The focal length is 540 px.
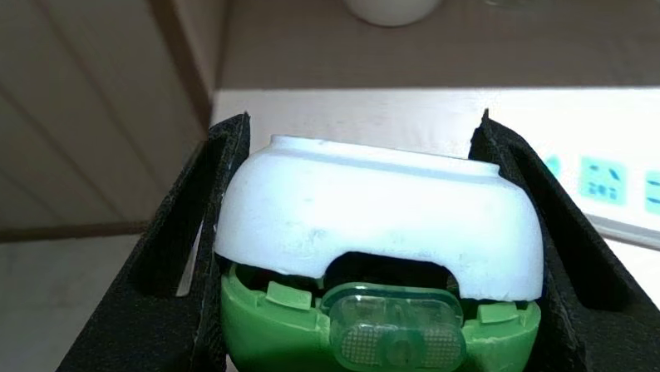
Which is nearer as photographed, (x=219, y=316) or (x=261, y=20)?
(x=219, y=316)

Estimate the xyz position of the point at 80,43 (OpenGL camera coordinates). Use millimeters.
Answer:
(-195, 111, -407)

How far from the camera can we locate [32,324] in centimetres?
112.2

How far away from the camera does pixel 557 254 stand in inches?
3.30

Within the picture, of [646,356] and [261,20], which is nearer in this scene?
[646,356]

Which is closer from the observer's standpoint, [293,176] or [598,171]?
[293,176]

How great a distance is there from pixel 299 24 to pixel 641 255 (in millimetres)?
313

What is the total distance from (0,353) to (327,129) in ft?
3.416

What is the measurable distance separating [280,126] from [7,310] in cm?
102.0

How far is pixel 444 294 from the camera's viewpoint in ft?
0.232

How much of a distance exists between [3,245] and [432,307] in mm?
1348

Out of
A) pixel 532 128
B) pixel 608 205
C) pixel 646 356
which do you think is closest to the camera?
pixel 646 356

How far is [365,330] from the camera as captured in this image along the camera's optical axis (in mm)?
67

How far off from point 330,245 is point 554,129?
1.241 feet

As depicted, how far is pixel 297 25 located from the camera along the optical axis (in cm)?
45.8

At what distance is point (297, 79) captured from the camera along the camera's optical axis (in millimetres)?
433

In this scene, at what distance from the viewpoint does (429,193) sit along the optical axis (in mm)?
77

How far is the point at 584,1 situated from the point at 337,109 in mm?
244

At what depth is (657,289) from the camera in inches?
14.01

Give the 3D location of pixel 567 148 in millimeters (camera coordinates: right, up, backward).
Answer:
(160, 26, -368)

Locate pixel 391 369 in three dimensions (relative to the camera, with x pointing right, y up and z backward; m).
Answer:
(0.008, -0.023, -0.069)

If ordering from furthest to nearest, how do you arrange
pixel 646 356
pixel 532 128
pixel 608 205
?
pixel 532 128, pixel 608 205, pixel 646 356

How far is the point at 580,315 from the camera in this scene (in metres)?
0.074
